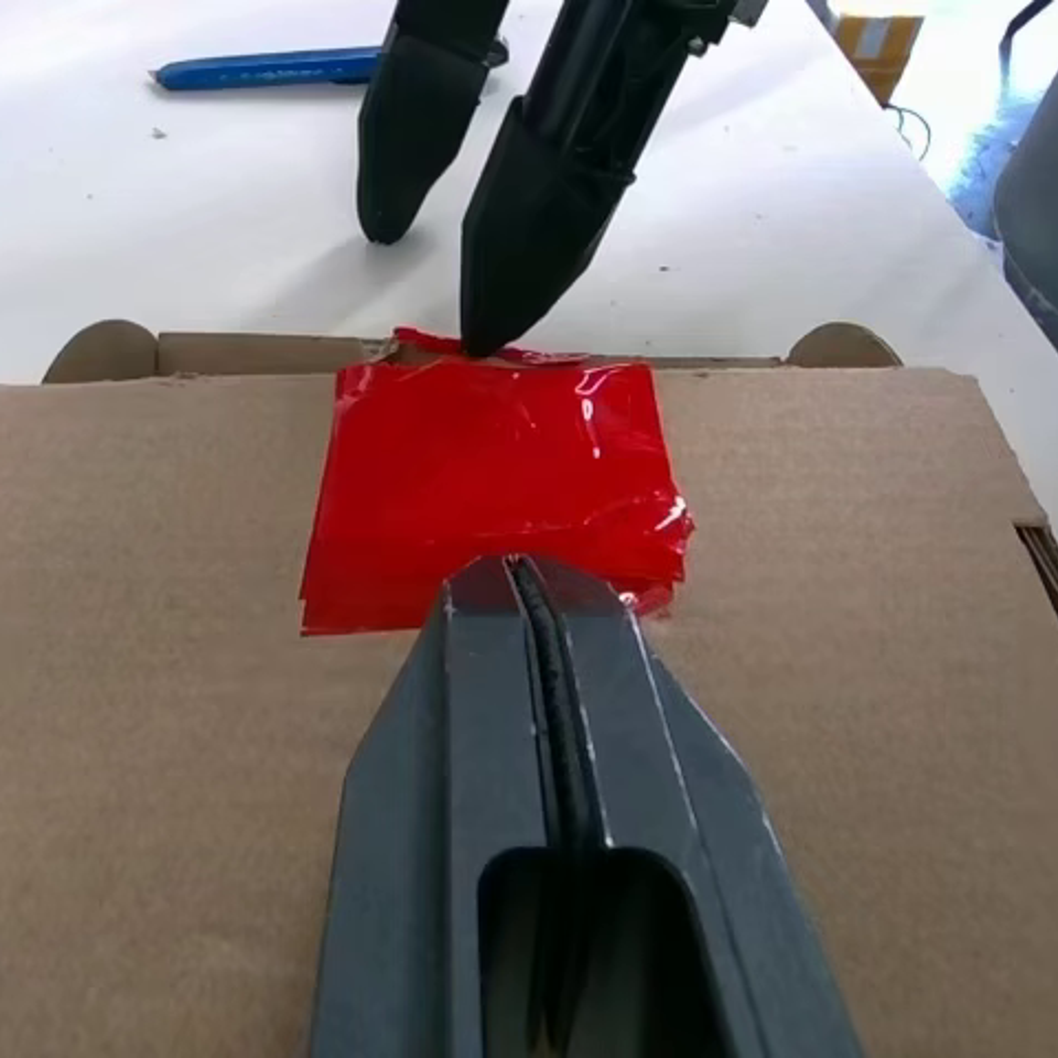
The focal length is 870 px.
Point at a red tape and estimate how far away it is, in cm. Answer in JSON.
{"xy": [486, 452], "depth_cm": 11.6}
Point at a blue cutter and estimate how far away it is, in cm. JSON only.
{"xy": [325, 67], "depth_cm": 32.2}
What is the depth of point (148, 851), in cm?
8.8
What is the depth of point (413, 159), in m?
0.228
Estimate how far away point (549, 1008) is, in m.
0.062
